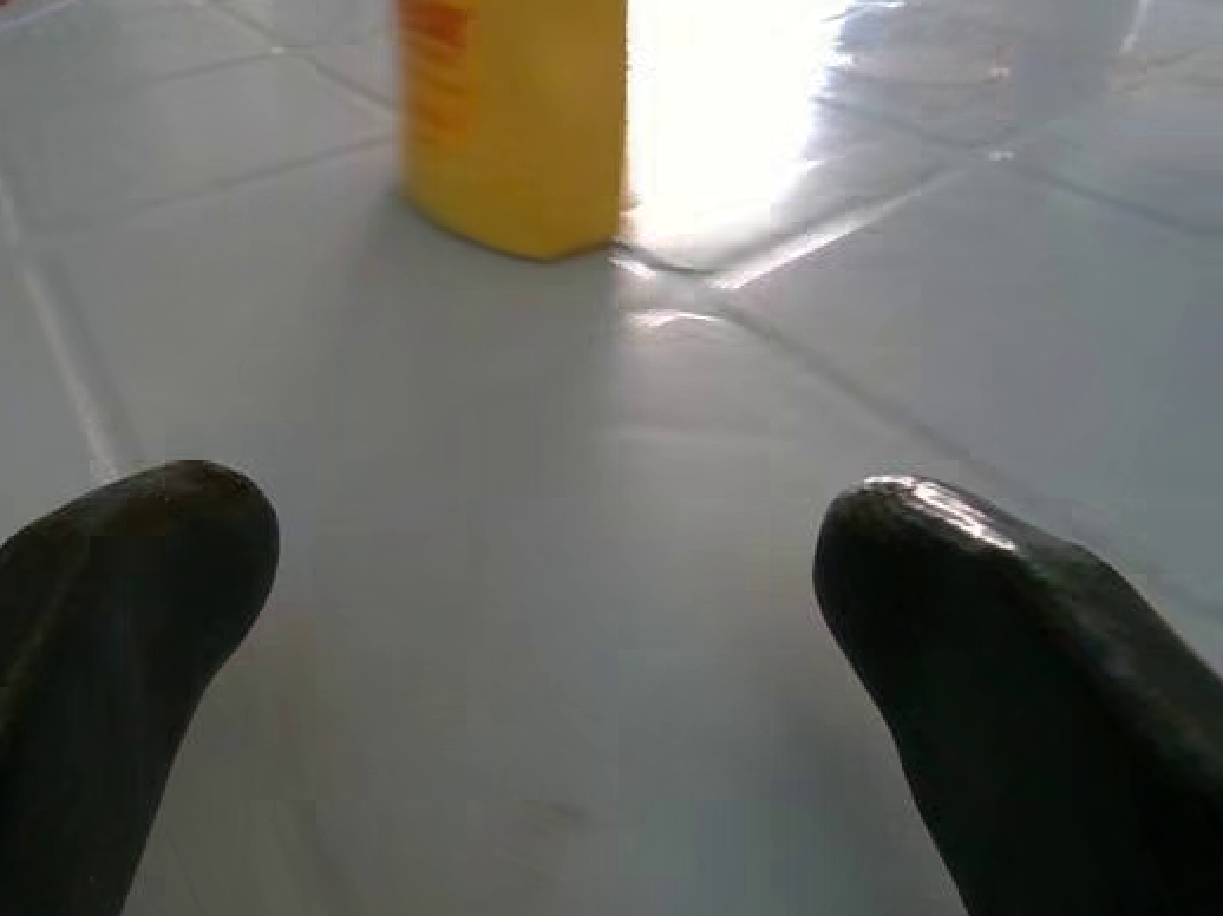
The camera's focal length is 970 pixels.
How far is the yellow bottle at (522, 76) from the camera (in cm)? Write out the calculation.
True span ≈ 4.5 cm
Opposite edges: (402, 76), (626, 76)
Span in the image = 626 - 402 = 224 px
Depth = focal length · true span / span in the image = 970 · 4.5 / 224 = 19.5 cm
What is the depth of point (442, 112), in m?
0.191
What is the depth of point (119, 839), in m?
0.072
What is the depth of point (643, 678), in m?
0.115
